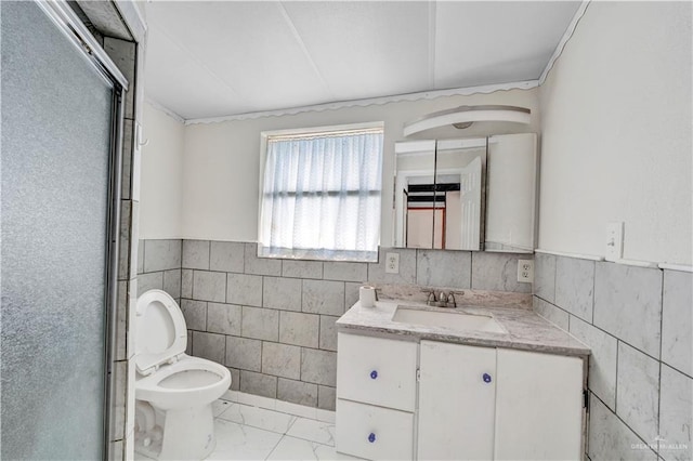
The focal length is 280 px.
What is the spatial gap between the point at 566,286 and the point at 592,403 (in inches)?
16.6

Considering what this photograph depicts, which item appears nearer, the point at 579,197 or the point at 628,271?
the point at 628,271

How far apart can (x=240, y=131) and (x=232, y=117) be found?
134 mm

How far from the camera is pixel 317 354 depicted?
6.28 ft

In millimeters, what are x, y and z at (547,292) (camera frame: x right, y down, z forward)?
(979, 304, 1381)

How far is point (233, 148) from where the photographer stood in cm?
215

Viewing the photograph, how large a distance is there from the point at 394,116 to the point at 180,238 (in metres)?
1.86

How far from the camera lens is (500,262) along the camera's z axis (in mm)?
1628

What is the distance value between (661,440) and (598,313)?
0.37m

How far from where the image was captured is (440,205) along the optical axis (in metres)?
1.69

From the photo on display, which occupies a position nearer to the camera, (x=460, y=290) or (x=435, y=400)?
(x=435, y=400)

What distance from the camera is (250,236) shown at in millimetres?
2105

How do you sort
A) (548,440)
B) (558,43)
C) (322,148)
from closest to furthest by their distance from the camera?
(548,440) → (558,43) → (322,148)

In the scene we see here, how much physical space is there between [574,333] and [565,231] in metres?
0.42

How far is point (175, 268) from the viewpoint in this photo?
2.19 meters

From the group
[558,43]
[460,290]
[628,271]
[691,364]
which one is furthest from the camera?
[460,290]

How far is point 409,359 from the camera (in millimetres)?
1222

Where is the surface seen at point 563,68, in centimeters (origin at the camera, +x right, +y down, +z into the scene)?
(97, -72, 126)

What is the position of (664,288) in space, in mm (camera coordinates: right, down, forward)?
(766, 140, 683)

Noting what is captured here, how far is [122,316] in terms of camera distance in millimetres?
878

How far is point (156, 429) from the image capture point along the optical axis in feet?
5.51

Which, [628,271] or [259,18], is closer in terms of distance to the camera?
[628,271]

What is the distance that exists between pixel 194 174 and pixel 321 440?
208 cm
